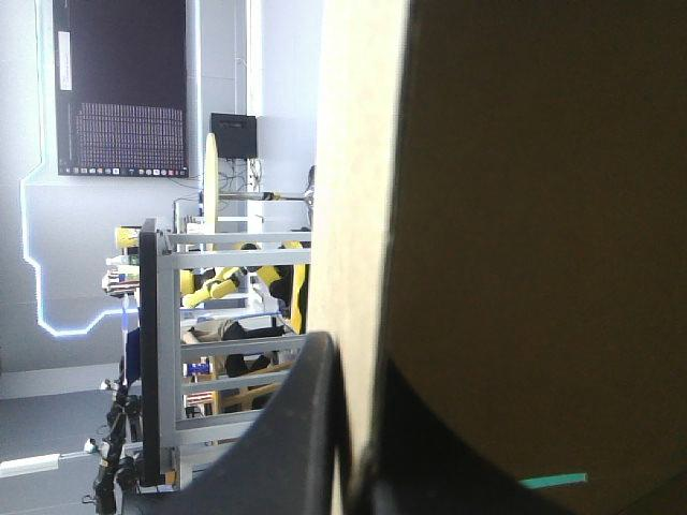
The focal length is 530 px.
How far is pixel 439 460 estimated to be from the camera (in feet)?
0.227

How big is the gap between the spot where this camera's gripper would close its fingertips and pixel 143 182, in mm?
6082

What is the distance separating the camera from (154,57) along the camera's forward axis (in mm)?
5711

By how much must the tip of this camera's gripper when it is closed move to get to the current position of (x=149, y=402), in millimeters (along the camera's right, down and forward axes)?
(-661, 567, 1740)

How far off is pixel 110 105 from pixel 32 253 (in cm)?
172.9

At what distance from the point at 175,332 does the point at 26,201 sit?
174.58 inches

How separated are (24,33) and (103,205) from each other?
73.50 inches

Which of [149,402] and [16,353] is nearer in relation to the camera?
[149,402]

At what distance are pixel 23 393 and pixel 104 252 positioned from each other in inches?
64.23

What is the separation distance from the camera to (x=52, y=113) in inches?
215.83

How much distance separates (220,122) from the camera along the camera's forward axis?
586.0 centimetres

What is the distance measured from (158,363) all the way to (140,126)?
14.349 feet

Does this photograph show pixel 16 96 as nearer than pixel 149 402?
No

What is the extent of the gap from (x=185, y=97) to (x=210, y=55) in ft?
1.833

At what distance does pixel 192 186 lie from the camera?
19.371ft

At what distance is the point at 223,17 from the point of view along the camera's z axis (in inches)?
233.75

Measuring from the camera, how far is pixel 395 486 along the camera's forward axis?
63mm

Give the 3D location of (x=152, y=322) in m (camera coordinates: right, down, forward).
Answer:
(-0.662, 0.325, 1.896)

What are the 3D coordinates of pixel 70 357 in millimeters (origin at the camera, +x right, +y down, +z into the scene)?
(-2870, 1356, 5721)

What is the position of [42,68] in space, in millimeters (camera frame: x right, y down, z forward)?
(-3010, -1656, 5441)

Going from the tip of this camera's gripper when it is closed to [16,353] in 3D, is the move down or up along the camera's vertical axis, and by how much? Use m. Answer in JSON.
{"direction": "down", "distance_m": 1.243}

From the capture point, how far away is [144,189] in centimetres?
579.8

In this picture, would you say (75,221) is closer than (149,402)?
No

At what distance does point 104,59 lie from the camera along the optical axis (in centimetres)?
556.9

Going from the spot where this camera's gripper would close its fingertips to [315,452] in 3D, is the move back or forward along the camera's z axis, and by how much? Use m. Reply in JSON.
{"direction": "back", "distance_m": 0.047}
